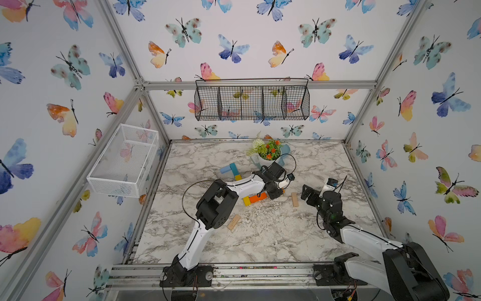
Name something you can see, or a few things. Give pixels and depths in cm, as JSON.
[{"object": "artificial green orange plant", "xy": [271, 150], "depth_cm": 98.4}]
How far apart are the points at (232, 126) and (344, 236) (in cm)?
84.8
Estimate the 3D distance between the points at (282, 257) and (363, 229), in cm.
36.5
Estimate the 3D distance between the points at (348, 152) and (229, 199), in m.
1.003
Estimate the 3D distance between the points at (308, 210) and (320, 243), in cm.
15.6
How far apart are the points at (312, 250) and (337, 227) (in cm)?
24.9
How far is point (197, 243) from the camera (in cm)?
60.1
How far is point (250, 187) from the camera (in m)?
0.659
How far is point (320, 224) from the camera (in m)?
0.890
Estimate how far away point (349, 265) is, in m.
0.630
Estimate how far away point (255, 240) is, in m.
0.847
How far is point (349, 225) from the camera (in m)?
0.630
